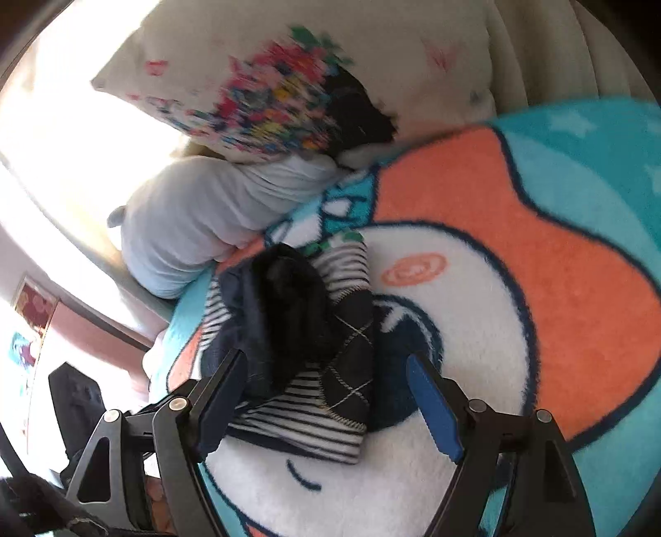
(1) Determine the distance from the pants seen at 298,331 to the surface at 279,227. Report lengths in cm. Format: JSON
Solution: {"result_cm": 20.6}
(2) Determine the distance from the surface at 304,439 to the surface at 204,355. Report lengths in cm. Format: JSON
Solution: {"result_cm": 13.1}
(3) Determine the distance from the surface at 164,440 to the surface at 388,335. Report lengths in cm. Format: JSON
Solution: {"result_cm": 13.1}
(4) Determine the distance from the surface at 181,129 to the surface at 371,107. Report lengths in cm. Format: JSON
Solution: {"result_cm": 19.9}
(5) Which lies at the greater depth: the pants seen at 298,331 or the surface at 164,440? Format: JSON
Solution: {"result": "pants seen at 298,331"}
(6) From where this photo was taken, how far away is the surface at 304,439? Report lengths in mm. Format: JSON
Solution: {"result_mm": 122}
